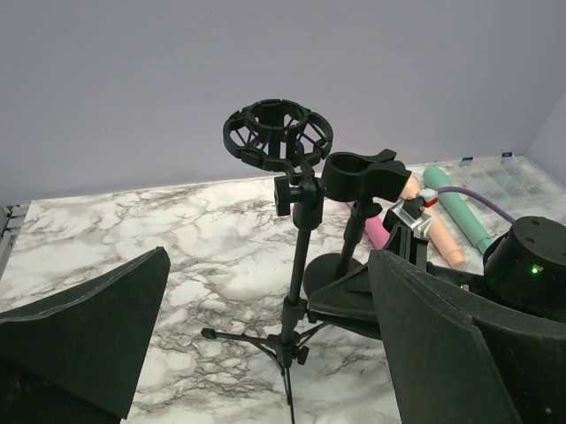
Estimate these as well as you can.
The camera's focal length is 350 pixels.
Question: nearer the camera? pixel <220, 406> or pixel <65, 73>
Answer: pixel <220, 406>

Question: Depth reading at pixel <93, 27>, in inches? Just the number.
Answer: 18.9

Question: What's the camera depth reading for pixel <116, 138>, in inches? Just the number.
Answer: 23.6

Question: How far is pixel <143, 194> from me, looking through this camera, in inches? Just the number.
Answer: 26.0

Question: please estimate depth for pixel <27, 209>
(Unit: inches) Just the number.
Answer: 24.3

